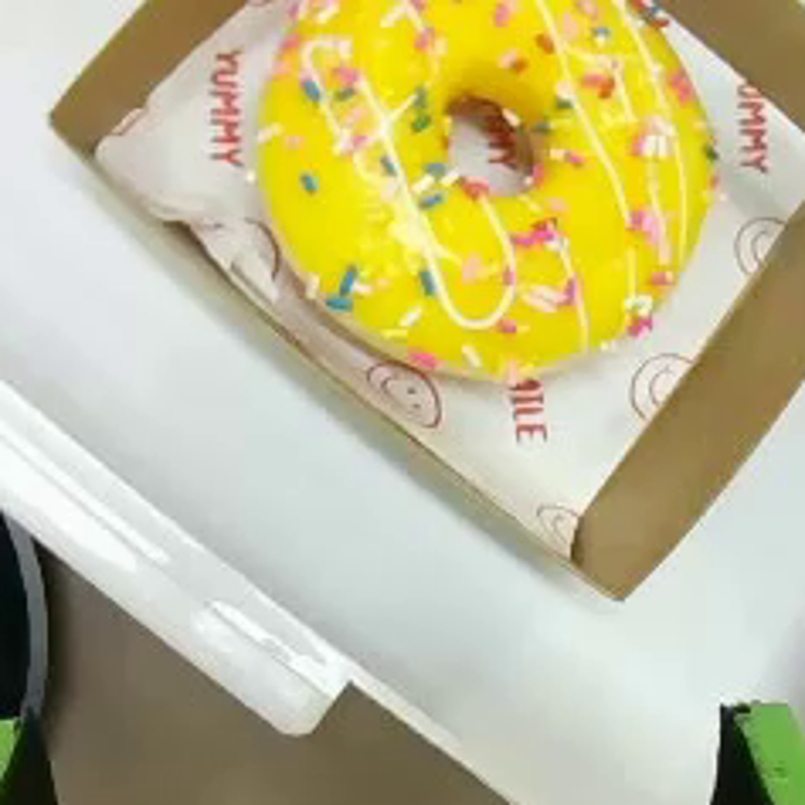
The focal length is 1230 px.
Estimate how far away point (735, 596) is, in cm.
26.5
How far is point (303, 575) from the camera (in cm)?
24.0
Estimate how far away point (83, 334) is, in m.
0.238
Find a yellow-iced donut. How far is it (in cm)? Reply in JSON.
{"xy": [456, 276], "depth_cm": 22.5}
